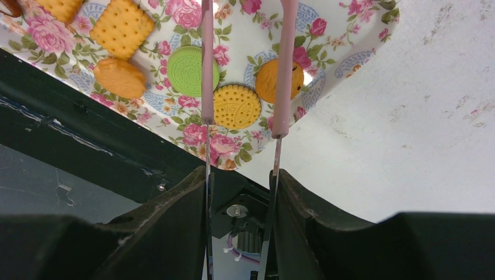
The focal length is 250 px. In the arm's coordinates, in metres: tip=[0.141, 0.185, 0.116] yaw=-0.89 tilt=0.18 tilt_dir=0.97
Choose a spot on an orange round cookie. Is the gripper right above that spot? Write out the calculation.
Orange round cookie: at (236, 100)
Going straight down, the gripper lands at: (247, 89)
Offset right in the image: about -0.010 m
Offset up in the image: about -0.010 m
Image right, in the arm's axes = (cos(yaw), sin(yaw)) = (cos(-0.89), sin(-0.89)) = (0.629, -0.777)
Image up, in the arm's axes = (-sin(yaw), cos(yaw)) = (0.777, 0.629)
Move = offset right * image right + offset up * image up = -0.010 * (0.629, -0.777) + (-0.010) * (0.777, 0.629) = (-0.014, 0.001) m
Goal = tip + move = (0.141, 0.185) + (-0.014, 0.001) = (0.127, 0.186) m
Length of the move = sqrt((-0.014)^2 + 0.001^2) = 0.014 m
Lined up (within 0.02 m)? 0.014 < 0.02, so yes
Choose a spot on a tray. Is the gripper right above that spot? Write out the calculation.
Tray: at (344, 28)
Going straight down, the gripper lands at: (247, 89)
Offset right in the image: about 0.075 m
Offset up in the image: about 0.051 m
Image right, in the arm's axes = (cos(yaw), sin(yaw)) = (cos(-0.89), sin(-0.89)) = (0.629, -0.777)
Image up, in the arm's axes = (-sin(yaw), cos(yaw)) = (0.777, 0.629)
Move = offset right * image right + offset up * image up = 0.075 * (0.629, -0.777) + 0.051 * (0.777, 0.629) = (0.087, -0.026) m
Goal = tip + move = (0.141, 0.185) + (0.087, -0.026) = (0.228, 0.159) m
Length of the move = sqrt(0.087^2 + (-0.026)^2) = 0.091 m
Lined up (within 0.02 m)? 0.091 >= 0.02, so no
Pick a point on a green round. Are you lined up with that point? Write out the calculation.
Green round: at (184, 59)
Going straight down, the gripper lands at: (247, 89)
Offset right in the image: about -0.051 m
Offset up in the image: about 0.028 m
Image right, in the arm's axes = (cos(yaw), sin(yaw)) = (cos(-0.89), sin(-0.89)) = (0.629, -0.777)
Image up, in the arm's axes = (-sin(yaw), cos(yaw)) = (0.777, 0.629)
Move = offset right * image right + offset up * image up = -0.051 * (0.629, -0.777) + 0.028 * (0.777, 0.629) = (-0.010, 0.057) m
Goal = tip + move = (0.141, 0.185) + (-0.010, 0.057) = (0.131, 0.242) m
Length of the move = sqrt((-0.010)^2 + 0.057^2) = 0.058 m
Lined up (within 0.02 m)? 0.058 >= 0.02, so no
